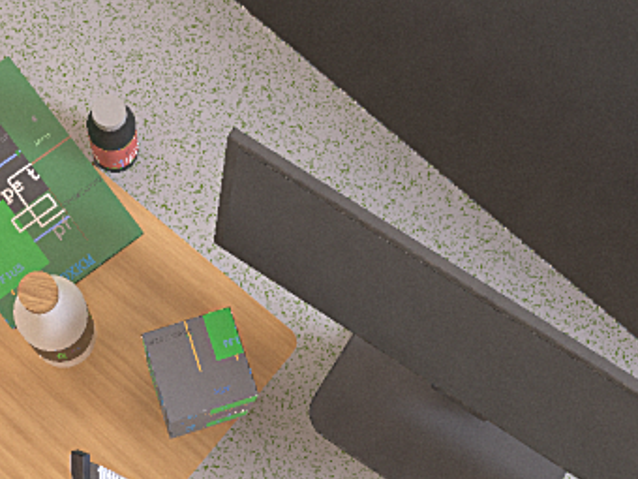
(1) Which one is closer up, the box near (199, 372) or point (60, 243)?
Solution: The box near (199, 372) is nearer the lens.
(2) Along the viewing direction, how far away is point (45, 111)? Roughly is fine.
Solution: Looks like 117 cm.
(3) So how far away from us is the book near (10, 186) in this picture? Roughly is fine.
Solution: Close to 115 cm.
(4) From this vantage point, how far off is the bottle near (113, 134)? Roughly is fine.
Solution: The bottle near (113, 134) sits about 107 cm away.
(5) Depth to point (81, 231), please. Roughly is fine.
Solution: The camera is 114 cm from point (81, 231).
